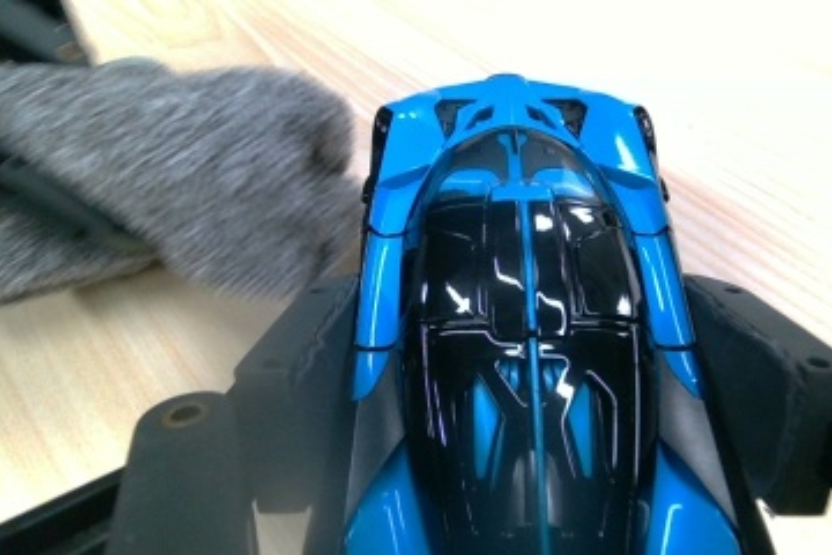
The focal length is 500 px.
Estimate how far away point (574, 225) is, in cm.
8.0
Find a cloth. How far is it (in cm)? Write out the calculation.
Pixel: (167, 209)
Edge pixels: (165, 66), (171, 268)
Span in pixels = √((171 - 165)² + (268 - 66)²) = 202 px
Actual span ≈ 5.4 cm
Depth = focal length × actual span / span in pixels = 500 × 5.4 / 202 = 13.4 cm
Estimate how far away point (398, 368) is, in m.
0.075
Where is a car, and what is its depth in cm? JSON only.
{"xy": [521, 322], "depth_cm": 7.3}
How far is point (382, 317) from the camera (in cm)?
7.8
